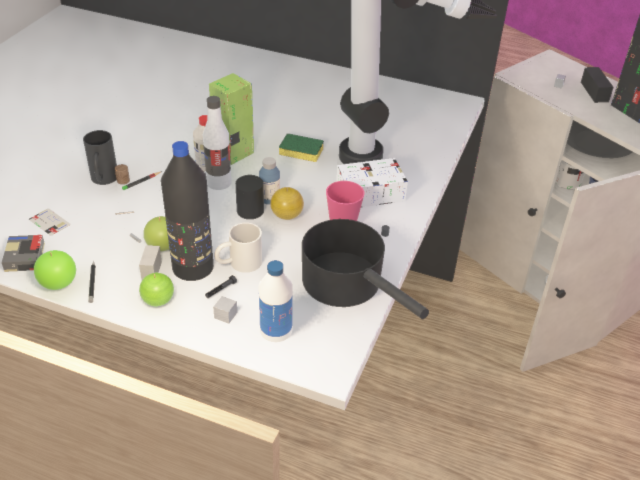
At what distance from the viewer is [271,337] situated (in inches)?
59.17

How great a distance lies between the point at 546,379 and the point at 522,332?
194 millimetres

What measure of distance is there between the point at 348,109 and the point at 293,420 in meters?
0.93

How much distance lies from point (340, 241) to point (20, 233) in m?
0.71

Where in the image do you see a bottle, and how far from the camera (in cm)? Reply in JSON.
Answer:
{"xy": [187, 215], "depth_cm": 151.4}

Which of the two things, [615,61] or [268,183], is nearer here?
[268,183]

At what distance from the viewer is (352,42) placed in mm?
1753

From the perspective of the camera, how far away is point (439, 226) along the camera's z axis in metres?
2.57

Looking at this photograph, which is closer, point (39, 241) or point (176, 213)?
point (176, 213)

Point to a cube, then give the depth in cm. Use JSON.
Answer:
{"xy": [225, 309], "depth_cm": 152.5}

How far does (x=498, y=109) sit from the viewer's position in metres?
2.40

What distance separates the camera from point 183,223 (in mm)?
1526

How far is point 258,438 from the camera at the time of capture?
96.2cm

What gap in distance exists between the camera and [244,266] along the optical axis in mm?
1642

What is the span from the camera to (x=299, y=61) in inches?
92.47

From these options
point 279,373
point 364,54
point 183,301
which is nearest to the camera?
point 279,373

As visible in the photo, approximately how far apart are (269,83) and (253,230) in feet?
2.39

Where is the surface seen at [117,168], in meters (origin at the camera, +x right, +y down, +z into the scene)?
(-0.480, -0.170, 1.853)

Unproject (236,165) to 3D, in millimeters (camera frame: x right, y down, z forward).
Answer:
(-208, -185, 1942)
